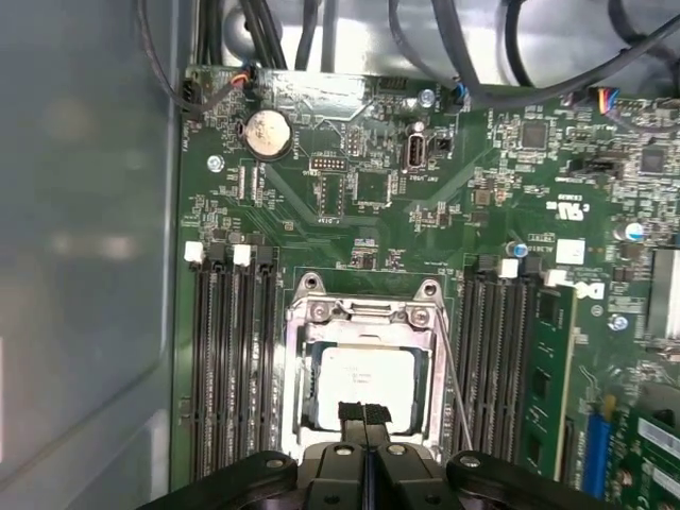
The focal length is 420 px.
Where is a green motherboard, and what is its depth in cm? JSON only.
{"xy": [359, 206], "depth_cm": 19.7}
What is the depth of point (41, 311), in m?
0.108
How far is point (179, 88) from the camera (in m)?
0.185
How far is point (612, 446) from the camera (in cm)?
19.3
